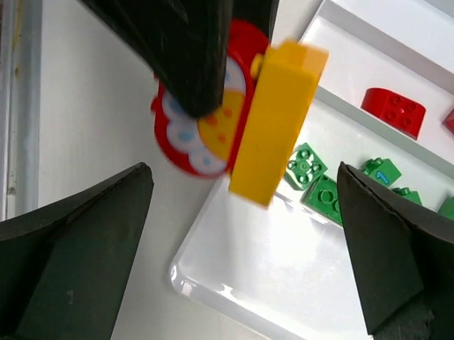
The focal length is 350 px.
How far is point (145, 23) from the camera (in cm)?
11.6
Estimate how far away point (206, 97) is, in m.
0.126
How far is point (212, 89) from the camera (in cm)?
12.4
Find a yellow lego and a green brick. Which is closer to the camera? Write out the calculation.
Yellow lego: at (290, 70), depth ~ 12.2 cm
Green brick: at (378, 168), depth ~ 30.5 cm
Comparison: 12.2 < 30.5
Closer: yellow lego
